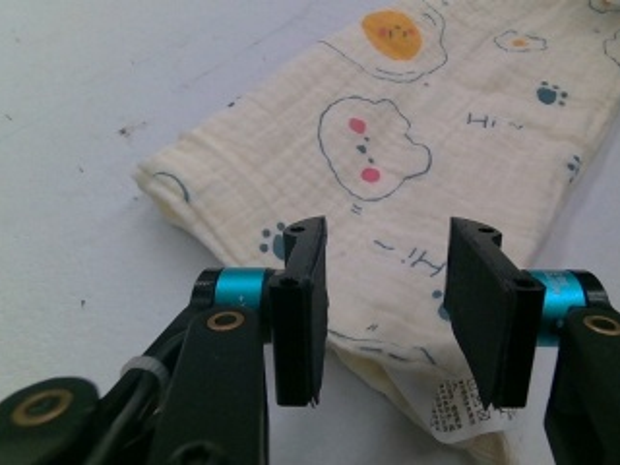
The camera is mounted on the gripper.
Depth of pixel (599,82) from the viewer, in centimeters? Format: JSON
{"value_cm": 21.3}

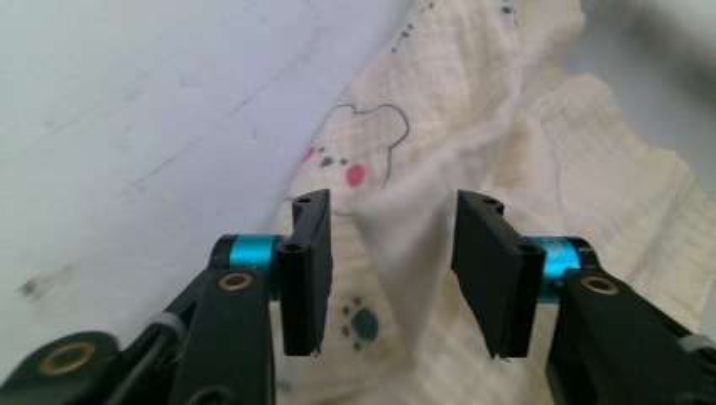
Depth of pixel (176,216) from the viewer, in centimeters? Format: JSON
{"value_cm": 12.8}

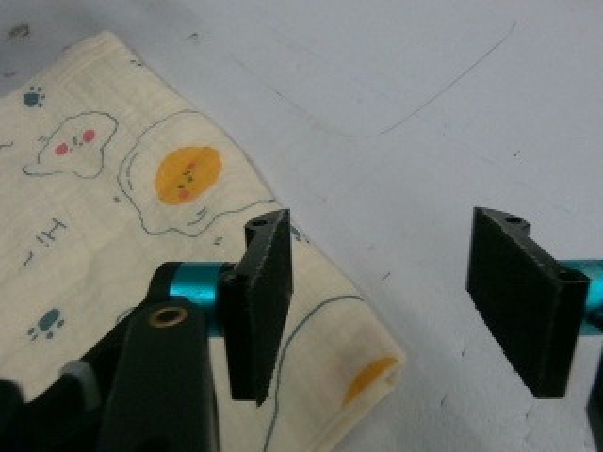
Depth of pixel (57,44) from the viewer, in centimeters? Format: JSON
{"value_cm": 31.9}

